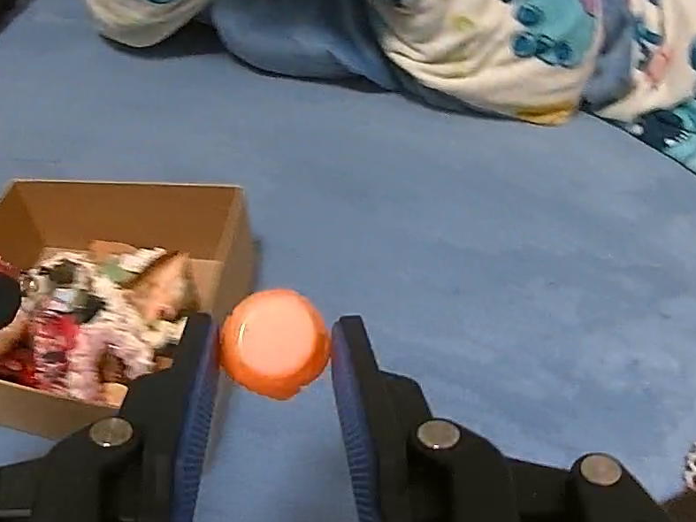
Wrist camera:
How wide is the orange bead @ (274, 341), for grasping purposes?
=> 25 millimetres
Could you tell me how far apart the orange bead @ (274, 341) and the box @ (201, 222) really are?
=> 287 millimetres
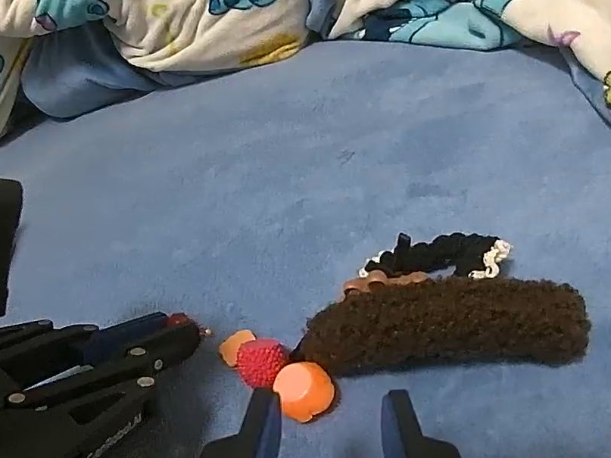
How wide is the brown fuzzy hair clip @ (448, 320), for grasping purposes?
=> 34 millimetres
Could you tell me how far apart the brown fuzzy hair clip @ (448, 320) and the orange bead @ (305, 391) really are?
=> 66 millimetres
